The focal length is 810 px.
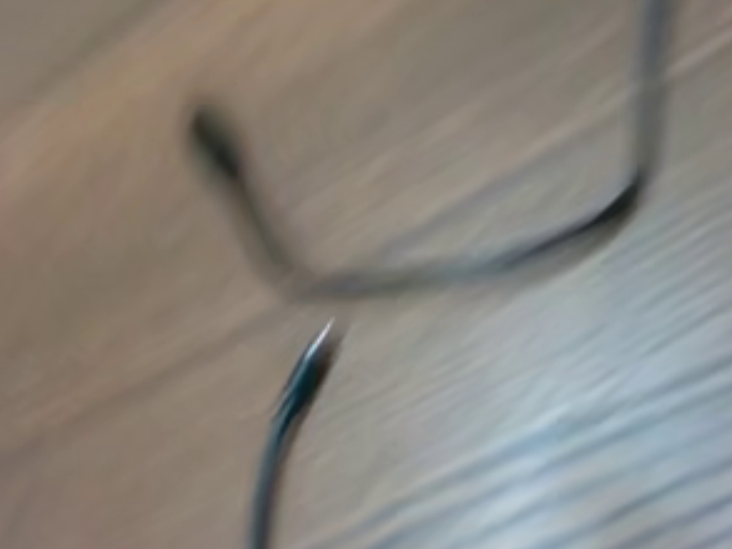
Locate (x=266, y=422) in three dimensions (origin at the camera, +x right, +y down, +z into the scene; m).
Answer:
(-0.037, 0.055, 0.308)

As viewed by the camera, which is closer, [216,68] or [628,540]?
[628,540]

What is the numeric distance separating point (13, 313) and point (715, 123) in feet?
1.02

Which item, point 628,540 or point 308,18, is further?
point 308,18

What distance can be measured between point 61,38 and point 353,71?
15.6cm

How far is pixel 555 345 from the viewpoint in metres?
0.27

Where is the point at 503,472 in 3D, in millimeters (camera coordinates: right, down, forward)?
(45, 64, 265)

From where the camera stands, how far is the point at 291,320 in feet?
1.03

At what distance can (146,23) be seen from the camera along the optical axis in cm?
38.4

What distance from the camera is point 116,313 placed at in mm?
353

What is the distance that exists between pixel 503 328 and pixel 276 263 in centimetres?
9.7

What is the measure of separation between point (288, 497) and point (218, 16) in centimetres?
21.3

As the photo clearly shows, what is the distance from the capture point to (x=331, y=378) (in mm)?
301

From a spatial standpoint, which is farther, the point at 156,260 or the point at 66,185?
the point at 66,185

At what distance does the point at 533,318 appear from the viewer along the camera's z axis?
272 mm

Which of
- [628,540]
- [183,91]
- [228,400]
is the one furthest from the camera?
[183,91]

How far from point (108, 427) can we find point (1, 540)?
0.07 m

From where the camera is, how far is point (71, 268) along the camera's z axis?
37.1cm

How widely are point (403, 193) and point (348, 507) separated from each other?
0.376ft

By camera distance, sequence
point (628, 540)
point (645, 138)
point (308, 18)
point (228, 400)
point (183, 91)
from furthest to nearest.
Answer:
1. point (183, 91)
2. point (308, 18)
3. point (228, 400)
4. point (645, 138)
5. point (628, 540)

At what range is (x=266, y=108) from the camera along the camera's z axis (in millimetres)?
341

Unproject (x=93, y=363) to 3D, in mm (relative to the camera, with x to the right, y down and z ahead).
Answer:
(-116, 38, 352)

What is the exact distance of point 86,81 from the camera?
39.4 cm
